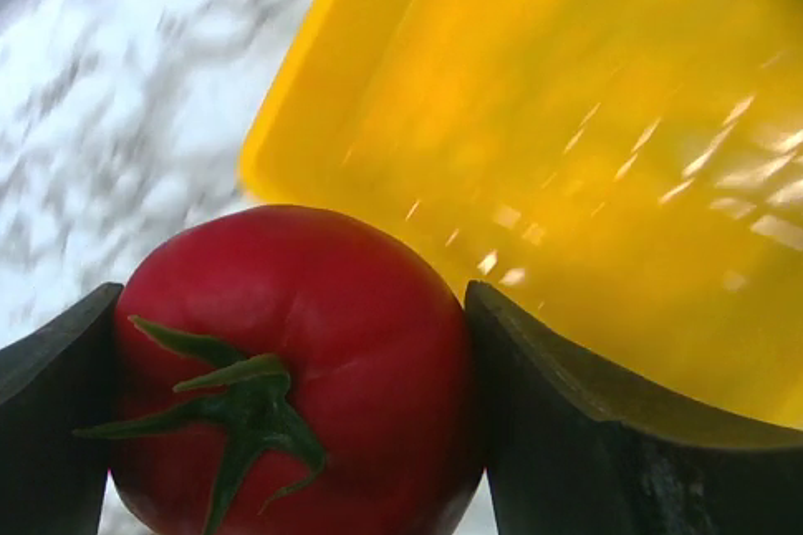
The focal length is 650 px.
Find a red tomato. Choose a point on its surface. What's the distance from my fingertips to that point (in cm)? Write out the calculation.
Where the fingertips would meet: pixel (303, 298), depth ~ 14.9 cm
Red tomato: pixel (310, 290), depth ~ 11.2 cm
Ahead = object depth - fingertip depth = 11.2 - 14.9 = -3.7 cm
Right of the fingertips ~ 0.3 cm
Down from the fingertips ~ -0.6 cm
Distance = sqrt(ahead**2 + right**2 + down**2) = sqrt((-3.7)**2 + 0.3**2 + (-0.6)**2) = 3.8 cm
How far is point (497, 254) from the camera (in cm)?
31.6
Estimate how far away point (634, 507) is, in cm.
6.5
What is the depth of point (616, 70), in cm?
29.0
